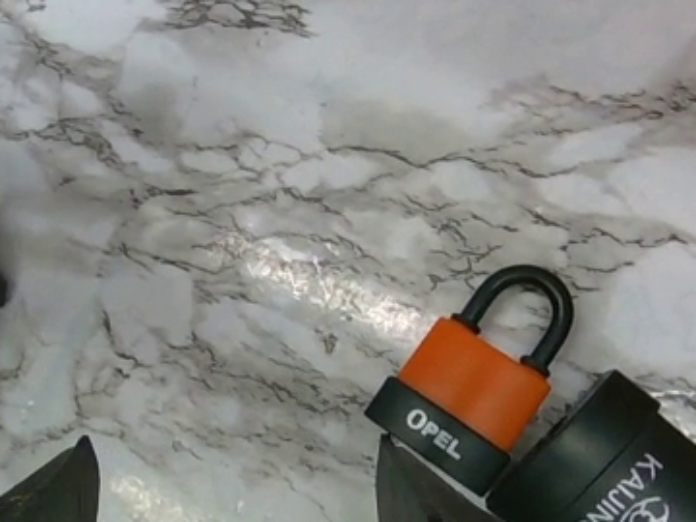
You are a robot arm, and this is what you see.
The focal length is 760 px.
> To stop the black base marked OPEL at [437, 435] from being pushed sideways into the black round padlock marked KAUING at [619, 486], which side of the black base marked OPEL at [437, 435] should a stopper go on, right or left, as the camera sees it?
Right
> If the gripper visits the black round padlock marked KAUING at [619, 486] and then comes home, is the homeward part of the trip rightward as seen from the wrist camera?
No
